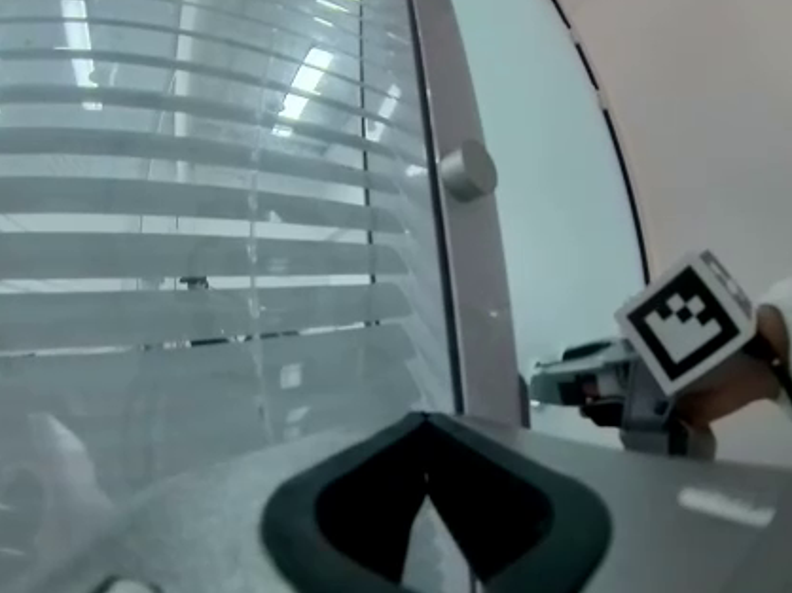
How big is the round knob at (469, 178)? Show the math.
Physical span ≈ 2.8 cm
Edges: (458, 147), (477, 197)
Apparent span = sqrt((477 - 458)^2 + (197 - 147)^2) = 53 px
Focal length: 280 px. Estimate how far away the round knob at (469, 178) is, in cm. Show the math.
Depth = focal length * physical span / apparent span = 280 * 2.8 / 53 = 14.8 cm
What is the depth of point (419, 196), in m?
0.14
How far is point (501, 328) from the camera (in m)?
0.15
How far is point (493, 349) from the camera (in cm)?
14.5
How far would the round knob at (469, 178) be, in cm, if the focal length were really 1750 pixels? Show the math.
Depth = focal length * physical span / apparent span = 1750 * 2.8 / 53 = 92.5 cm
